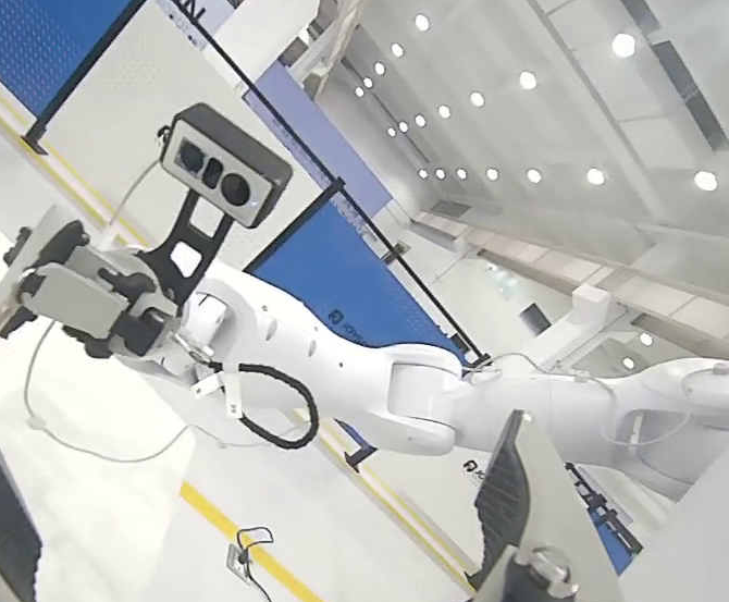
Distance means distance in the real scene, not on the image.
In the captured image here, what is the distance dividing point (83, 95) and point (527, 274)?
509.4 centimetres

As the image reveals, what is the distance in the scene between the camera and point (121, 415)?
57.2cm

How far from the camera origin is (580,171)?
6570 mm

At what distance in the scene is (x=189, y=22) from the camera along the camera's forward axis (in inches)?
106.18

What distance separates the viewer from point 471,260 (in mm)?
6178

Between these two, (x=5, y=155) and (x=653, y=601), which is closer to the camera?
(x=653, y=601)

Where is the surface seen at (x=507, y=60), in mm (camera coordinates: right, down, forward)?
(1441, -2460, 6165)

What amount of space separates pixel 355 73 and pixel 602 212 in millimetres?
3309

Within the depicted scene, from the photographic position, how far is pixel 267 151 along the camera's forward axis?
295 millimetres

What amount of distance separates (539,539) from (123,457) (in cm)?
53.6

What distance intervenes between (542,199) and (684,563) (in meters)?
7.369

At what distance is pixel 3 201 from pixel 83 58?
3.331 ft

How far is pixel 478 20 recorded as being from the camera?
6.051m

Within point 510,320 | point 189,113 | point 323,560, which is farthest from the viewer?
point 510,320

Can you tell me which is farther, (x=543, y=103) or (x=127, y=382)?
(x=543, y=103)

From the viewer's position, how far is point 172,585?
1310mm

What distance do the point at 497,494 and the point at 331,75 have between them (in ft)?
22.913

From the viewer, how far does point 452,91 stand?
6.781 meters

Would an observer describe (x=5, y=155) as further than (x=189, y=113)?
Yes

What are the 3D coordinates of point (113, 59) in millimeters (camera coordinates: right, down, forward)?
(-1274, -1251, 2663)

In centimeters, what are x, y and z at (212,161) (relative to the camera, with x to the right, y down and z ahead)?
(-8.0, -7.5, 28.2)

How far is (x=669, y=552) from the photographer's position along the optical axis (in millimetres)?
376

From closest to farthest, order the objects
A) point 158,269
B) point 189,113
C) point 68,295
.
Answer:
point 68,295
point 189,113
point 158,269
